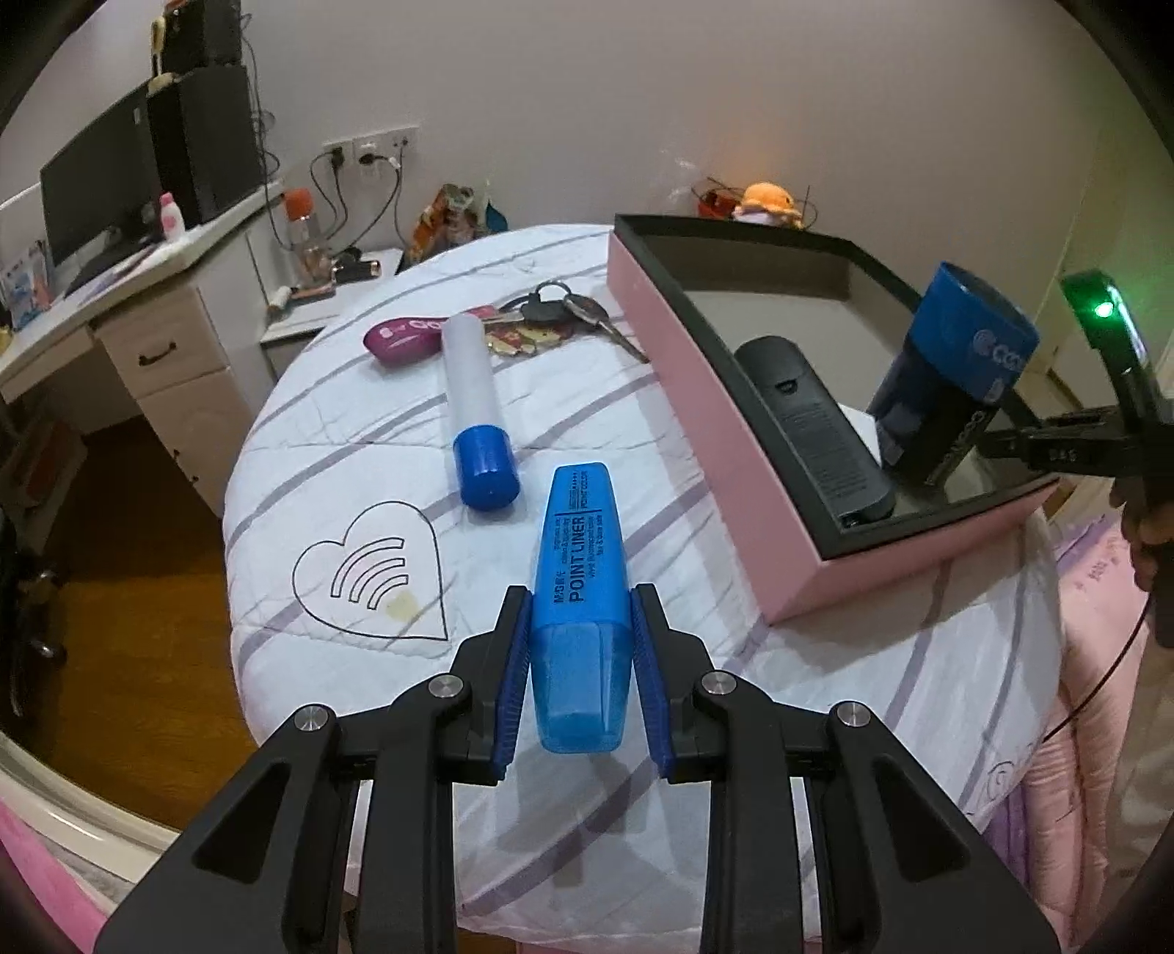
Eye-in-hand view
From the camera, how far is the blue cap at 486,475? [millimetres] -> around 177 millimetres
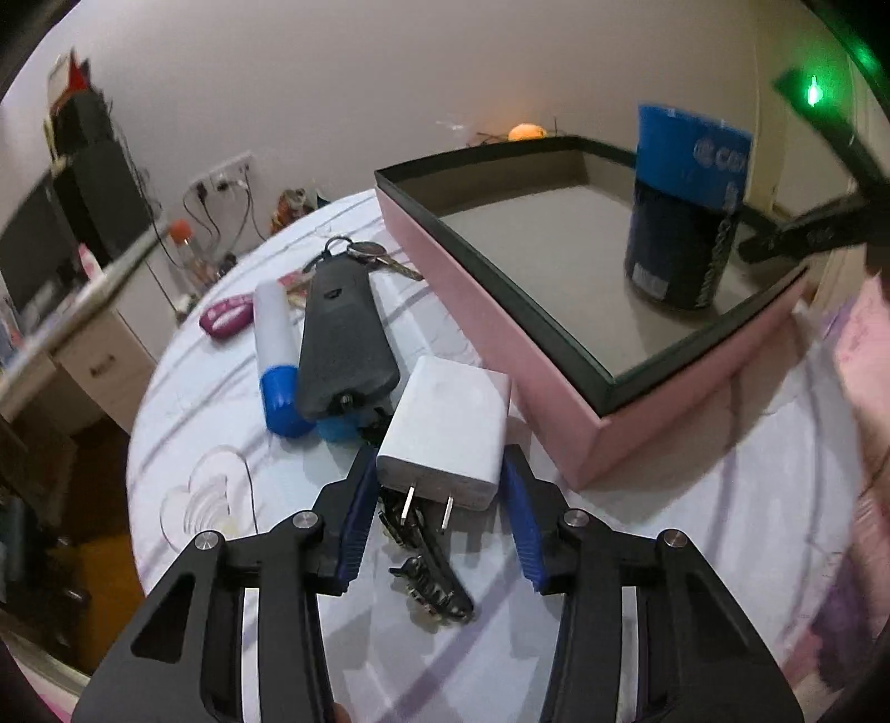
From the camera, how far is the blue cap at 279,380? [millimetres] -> around 153 millimetres
